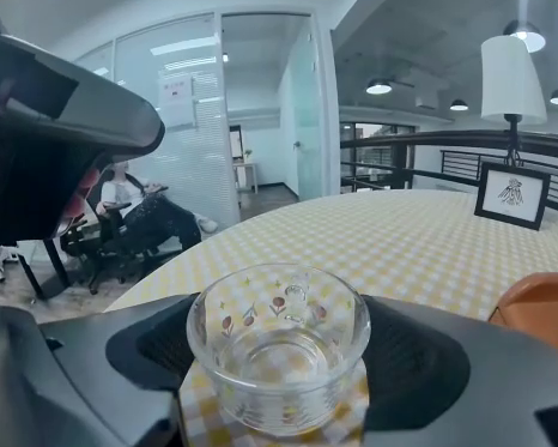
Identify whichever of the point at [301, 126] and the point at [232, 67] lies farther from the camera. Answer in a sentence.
Of the point at [301, 126] and the point at [232, 67], the camera is farther from the point at [232, 67].
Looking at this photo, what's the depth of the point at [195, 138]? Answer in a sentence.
Along the camera's viewing axis, the point at [195, 138] is 4.5 feet out.
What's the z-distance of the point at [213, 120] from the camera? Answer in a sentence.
The distance from the camera to the point at [213, 120] is 4.4 feet.
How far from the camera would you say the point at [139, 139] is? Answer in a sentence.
The point at [139, 139] lies at roughly 0.2 feet from the camera.
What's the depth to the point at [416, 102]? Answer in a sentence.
The camera sees the point at [416, 102] at a depth of 9.6 feet.
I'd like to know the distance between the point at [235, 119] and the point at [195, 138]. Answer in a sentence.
As the crow flies, the point at [235, 119] to the point at [195, 138] is 9.2 feet.
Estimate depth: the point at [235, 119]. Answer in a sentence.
In camera coordinates, the point at [235, 119] has a depth of 12.0 feet.
